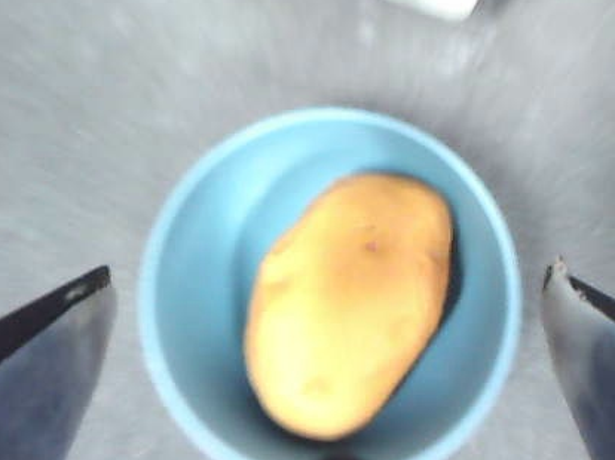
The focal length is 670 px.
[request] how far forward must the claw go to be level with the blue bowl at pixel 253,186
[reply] Around 4.6 inches to go.
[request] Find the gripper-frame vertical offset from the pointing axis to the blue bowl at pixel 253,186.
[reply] Move the gripper 1.2 inches down.
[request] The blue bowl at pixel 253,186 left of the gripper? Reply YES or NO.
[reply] YES
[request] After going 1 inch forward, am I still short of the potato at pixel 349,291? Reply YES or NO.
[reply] YES
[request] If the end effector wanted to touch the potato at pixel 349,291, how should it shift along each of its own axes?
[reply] Move 0.3 inches right, 1.9 inches down and 2.8 inches forward.
